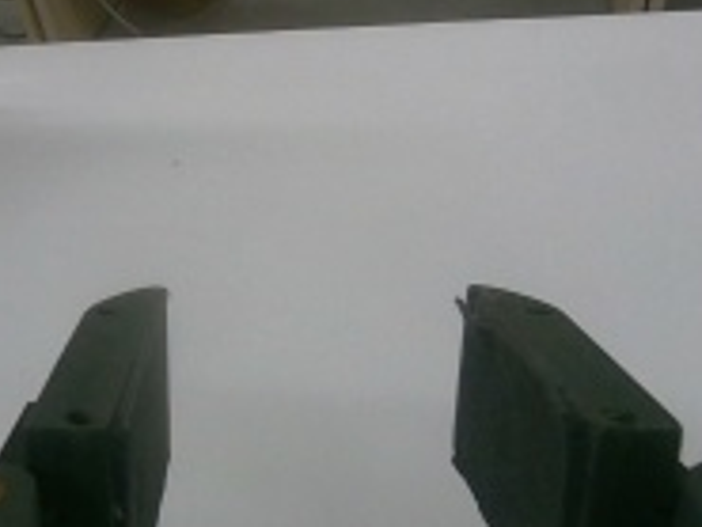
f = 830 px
- depth reading for the point at (58, 92): 38.6 centimetres
- the point at (271, 255) distance from lens: 28.8 centimetres
- deeper object, the point at (445, 445) vs the point at (464, 5): the point at (464, 5)
- farther from camera (the point at (381, 525) vs the point at (111, 9)): the point at (111, 9)
- the point at (51, 81) z-depth: 39.6 centimetres
- distance between the point at (445, 445) and the point at (58, 92): 26.5 centimetres
- range the point at (381, 525) to the point at (51, 81): 28.9 centimetres
- distance from the point at (111, 9) to the point at (464, 5): 78.5 centimetres
